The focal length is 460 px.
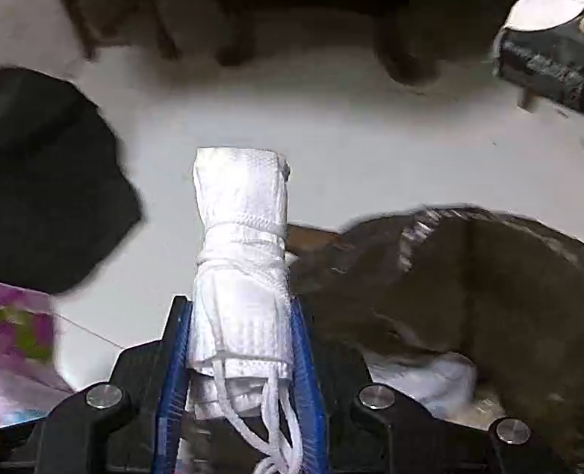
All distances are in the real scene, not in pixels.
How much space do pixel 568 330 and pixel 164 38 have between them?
1359 millimetres

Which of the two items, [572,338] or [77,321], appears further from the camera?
[77,321]

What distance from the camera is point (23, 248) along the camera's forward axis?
864 mm

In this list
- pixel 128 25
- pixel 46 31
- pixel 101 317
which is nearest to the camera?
pixel 101 317

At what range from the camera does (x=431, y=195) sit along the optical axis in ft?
2.78

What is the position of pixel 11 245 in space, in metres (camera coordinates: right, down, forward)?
(-0.594, 0.031, 0.849)

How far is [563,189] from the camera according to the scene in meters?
0.78

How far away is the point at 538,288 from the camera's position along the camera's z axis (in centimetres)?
23.5

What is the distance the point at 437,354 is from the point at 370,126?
2.444 ft

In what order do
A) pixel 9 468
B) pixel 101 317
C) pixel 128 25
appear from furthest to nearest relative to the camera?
pixel 128 25 > pixel 101 317 > pixel 9 468

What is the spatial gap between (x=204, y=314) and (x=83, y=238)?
929mm

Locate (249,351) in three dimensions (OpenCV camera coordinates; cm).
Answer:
(-0.9, 2.7, 10.4)

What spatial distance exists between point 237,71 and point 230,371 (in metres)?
1.22

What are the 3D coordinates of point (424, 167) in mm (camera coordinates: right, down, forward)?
(267, -134, 886)

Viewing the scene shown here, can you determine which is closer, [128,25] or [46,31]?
[46,31]

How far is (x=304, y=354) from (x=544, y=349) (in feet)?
0.72

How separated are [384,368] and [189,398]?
22.4 centimetres

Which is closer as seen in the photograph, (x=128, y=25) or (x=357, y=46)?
(x=357, y=46)

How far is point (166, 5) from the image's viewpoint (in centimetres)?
157.8

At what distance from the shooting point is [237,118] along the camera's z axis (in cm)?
109.6

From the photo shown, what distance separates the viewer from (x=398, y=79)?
1023 millimetres

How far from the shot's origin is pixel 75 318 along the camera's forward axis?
866mm

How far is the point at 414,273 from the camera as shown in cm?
26.2
